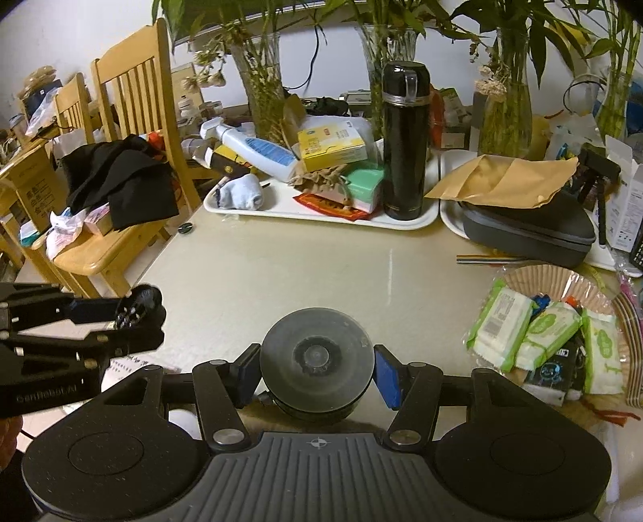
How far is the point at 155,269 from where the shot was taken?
46.6cm

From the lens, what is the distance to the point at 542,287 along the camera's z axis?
31.8 centimetres

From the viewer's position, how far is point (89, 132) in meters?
0.795

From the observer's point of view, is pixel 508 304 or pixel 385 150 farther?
pixel 385 150

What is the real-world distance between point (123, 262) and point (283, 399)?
686 mm

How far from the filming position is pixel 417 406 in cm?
7.0

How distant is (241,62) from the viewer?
17.85 inches

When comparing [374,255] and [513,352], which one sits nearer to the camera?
[513,352]

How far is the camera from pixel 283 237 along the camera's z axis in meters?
0.468

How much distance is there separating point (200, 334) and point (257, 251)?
0.512ft

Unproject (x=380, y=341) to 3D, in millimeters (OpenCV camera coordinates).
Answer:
(70, 71, 331)

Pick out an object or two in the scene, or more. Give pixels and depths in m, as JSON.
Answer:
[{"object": "wooden chair", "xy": [121, 121], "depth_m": 0.734}, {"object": "white tray", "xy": [322, 219], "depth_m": 0.456}, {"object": "brown envelope", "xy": [512, 182], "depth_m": 0.304}]

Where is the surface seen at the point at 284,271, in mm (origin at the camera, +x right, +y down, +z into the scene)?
(-48, -11, 420)

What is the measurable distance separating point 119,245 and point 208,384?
675 millimetres

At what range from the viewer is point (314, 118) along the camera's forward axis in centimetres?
54.5

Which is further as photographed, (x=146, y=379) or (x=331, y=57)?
(x=331, y=57)

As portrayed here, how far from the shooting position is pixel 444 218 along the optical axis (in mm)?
424
